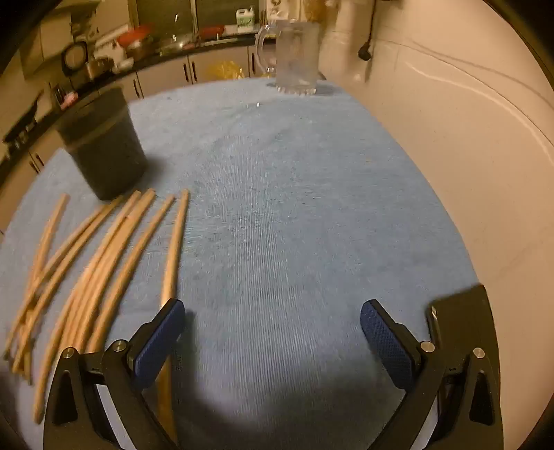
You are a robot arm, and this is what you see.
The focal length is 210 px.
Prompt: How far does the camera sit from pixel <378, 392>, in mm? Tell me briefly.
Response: Estimated at 87 millimetres.

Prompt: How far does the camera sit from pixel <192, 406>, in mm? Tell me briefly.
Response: Estimated at 83 millimetres.

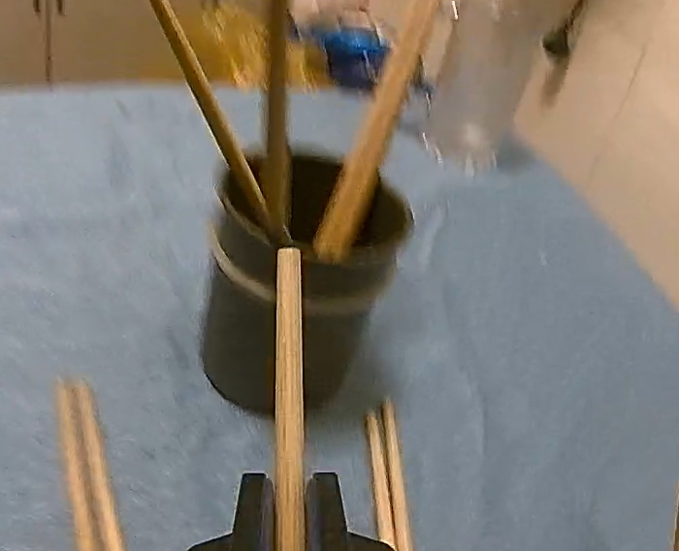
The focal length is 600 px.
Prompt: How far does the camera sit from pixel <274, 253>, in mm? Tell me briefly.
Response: Estimated at 221 millimetres.

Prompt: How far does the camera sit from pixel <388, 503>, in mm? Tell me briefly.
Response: Estimated at 250 millimetres.

